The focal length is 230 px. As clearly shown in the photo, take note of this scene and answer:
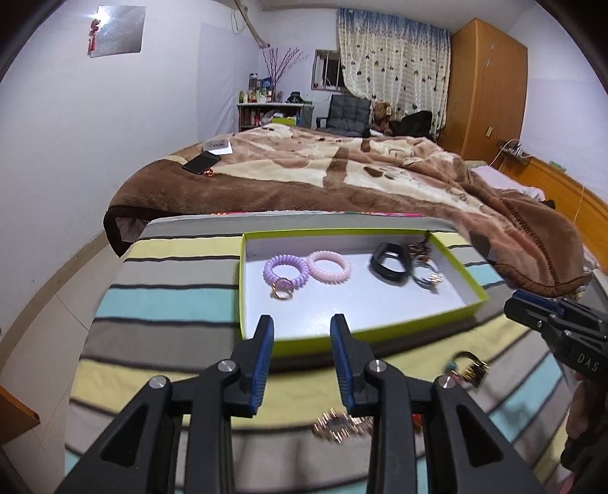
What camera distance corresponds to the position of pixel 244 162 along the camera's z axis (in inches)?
29.73

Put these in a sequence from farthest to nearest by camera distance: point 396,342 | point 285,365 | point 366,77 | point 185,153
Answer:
point 366,77 → point 185,153 → point 396,342 → point 285,365

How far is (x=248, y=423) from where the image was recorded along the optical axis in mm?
139

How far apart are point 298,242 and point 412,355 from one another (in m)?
0.19

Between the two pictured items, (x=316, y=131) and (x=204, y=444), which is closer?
(x=204, y=444)

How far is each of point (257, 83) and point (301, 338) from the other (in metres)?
2.88

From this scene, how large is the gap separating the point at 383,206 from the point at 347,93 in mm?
2242

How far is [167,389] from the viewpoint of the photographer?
0.06m

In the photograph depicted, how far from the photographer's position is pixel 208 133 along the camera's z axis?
178.6cm

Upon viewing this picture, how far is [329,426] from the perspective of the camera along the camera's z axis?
141 millimetres

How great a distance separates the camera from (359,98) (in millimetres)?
1972

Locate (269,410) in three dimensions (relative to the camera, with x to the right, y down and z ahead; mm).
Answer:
(-24, 112, 149)

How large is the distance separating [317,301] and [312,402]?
107 mm

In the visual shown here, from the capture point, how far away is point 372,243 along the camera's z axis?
0.31 metres

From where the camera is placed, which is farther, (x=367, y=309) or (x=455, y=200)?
(x=455, y=200)

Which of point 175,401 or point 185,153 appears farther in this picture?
point 185,153

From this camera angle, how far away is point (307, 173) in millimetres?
738

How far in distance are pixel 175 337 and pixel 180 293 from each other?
5.7 centimetres

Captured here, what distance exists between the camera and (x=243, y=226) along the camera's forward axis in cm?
34.3

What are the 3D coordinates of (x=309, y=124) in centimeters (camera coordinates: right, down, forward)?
(9.6, -145.3, 219.3)

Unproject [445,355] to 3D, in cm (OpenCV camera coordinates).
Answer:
(14.6, 9.6, 18.9)

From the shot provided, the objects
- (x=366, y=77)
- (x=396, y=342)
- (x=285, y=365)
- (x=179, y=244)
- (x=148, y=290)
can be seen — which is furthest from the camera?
(x=366, y=77)

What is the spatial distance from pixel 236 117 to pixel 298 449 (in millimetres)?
2678
